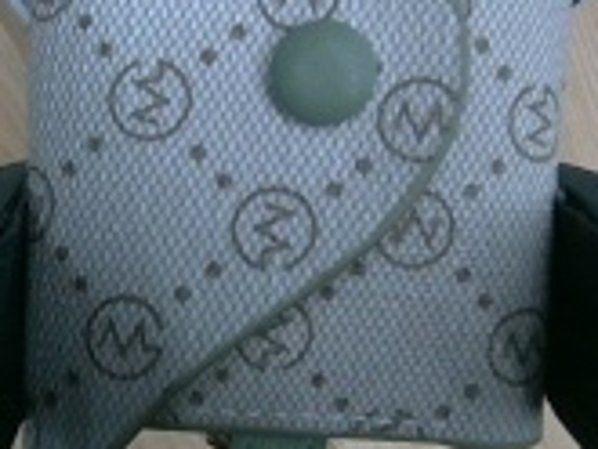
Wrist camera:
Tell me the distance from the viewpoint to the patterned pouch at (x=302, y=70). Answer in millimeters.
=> The patterned pouch at (x=302, y=70) appears at a camera distance of 78 mm.
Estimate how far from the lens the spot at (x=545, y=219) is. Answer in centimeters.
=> In camera coordinates, the spot at (x=545, y=219) has a depth of 8.7 cm.
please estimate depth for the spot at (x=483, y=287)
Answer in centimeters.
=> Seen from the camera, the spot at (x=483, y=287) lies at a depth of 8.5 cm.
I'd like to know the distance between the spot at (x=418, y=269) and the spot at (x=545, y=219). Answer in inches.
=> The distance from the spot at (x=418, y=269) to the spot at (x=545, y=219) is 0.6 in.
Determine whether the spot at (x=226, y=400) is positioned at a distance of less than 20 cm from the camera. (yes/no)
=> yes
